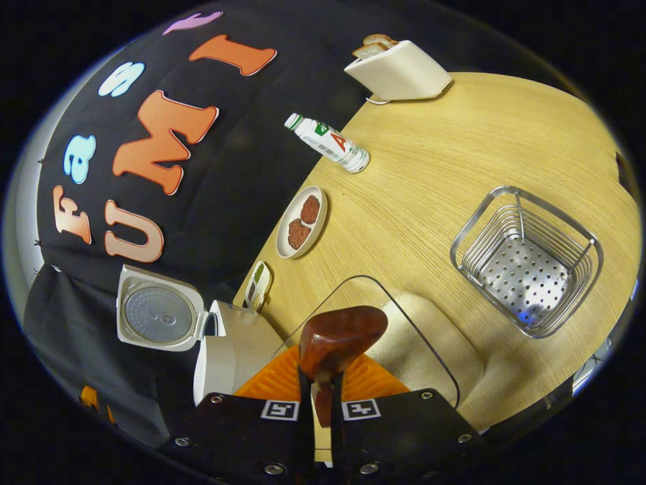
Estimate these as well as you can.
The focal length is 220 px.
1. Please identify which of the surface at column 464, row 128 and the brown wooden spoon at column 340, row 339 is nearest the camera.
The brown wooden spoon at column 340, row 339.
2. Where along the depth axis is the surface at column 370, row 252, counting from the camera?
334mm.
3. Between the brown wooden spoon at column 340, row 339 and the surface at column 404, row 176, how far is it?
331mm.
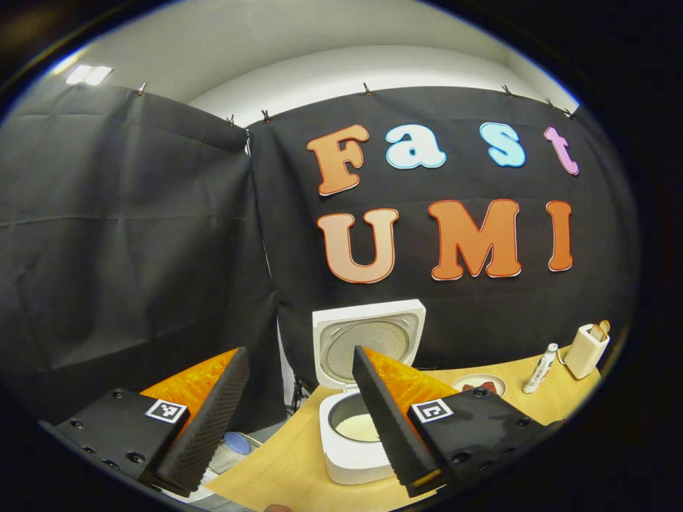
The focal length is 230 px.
4. Please identify which of the surface at column 109, row 232 and the surface at column 265, row 225 is nearest the camera.
The surface at column 109, row 232.
5. Where along the depth axis is the surface at column 292, row 122, counting from the camera?
932mm.
6. Between the surface at column 247, row 107 and the surface at column 109, row 232, how far is it?
1135mm.
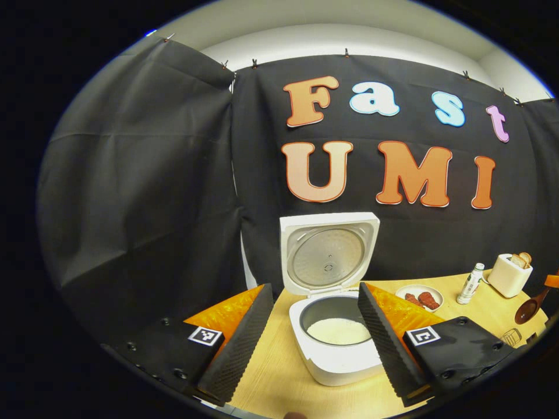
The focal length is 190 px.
7. Please identify which of the surface at column 206, row 313 and the rice cooker at column 336, row 337 is nearest the camera.
The surface at column 206, row 313.
8. Where along the depth axis is the surface at column 180, row 132, counting from the camera?
625mm.
9. Between the rice cooker at column 336, row 337 and the surface at column 234, row 92, how far is it?
1353mm.
